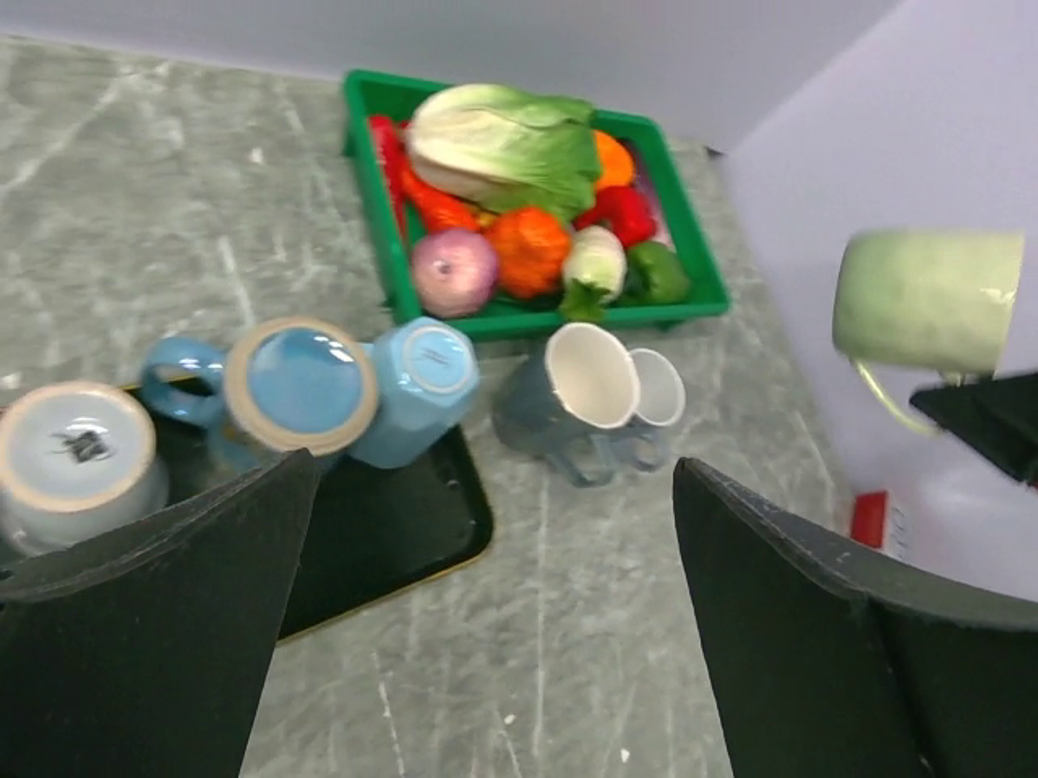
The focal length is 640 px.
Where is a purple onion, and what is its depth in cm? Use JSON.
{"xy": [454, 268], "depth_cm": 50.5}
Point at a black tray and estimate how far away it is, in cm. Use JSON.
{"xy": [404, 517], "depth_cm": 47.3}
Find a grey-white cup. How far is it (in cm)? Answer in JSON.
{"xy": [73, 464], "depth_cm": 30.5}
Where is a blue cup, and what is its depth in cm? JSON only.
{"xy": [300, 386], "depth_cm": 34.9}
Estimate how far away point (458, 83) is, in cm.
64.7
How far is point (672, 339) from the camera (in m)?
0.70
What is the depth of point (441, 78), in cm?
63.4
